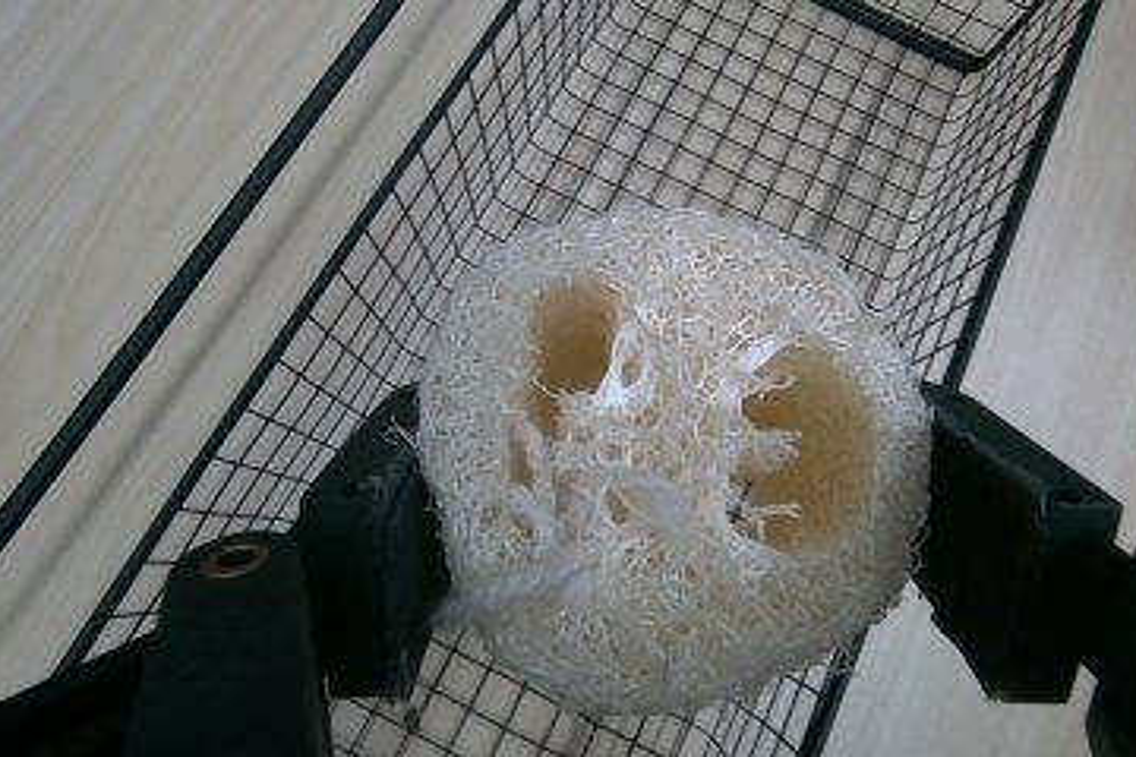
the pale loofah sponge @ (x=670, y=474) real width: 5.3 centimeters.
